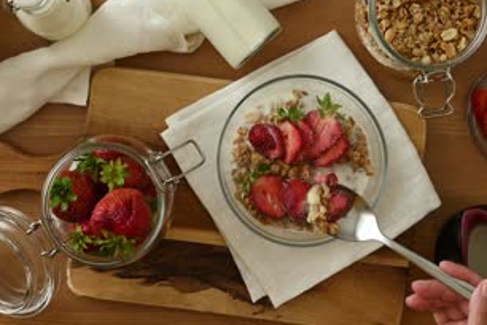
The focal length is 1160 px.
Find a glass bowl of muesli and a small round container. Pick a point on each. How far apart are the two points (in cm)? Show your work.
Glass bowl of muesli: at (299, 158), depth ≈ 103.8 cm
Small round container: at (35, 244), depth ≈ 103.7 cm
Difference across the image ≈ 24.8 cm
Depth difference = 103.8 - 103.7 = 0.1 cm
Straight-line distance = √(difference across the image² + depth difference²) = √(24.8² + 0.1²) = 24.8 cm
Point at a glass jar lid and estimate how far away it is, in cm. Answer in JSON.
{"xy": [8, 262], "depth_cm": 106.2}
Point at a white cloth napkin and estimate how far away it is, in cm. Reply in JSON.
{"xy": [121, 34], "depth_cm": 105.2}
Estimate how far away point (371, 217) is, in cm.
102.1
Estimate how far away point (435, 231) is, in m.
1.068
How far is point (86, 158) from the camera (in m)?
0.997
